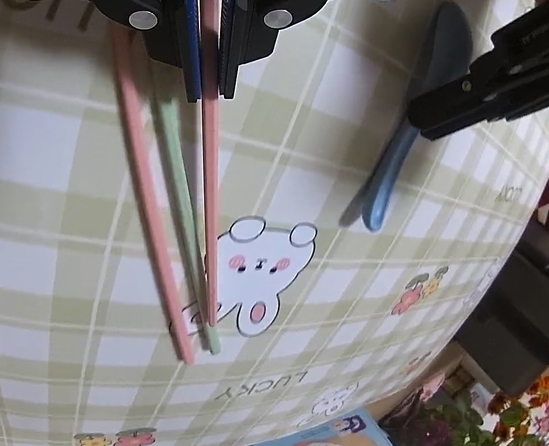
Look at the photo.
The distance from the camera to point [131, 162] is 130 mm.
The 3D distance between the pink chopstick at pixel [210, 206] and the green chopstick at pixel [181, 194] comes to 13 mm.
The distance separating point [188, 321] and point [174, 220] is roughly 75 mm.
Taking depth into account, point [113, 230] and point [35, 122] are 59 mm apart.
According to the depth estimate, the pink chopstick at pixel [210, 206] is 152 mm from the camera.
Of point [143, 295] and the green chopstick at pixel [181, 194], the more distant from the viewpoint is point [143, 295].
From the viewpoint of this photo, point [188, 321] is 199 mm away.
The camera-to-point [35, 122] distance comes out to 102 mm.
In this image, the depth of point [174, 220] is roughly 155 mm.
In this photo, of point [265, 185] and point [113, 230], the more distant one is point [265, 185].
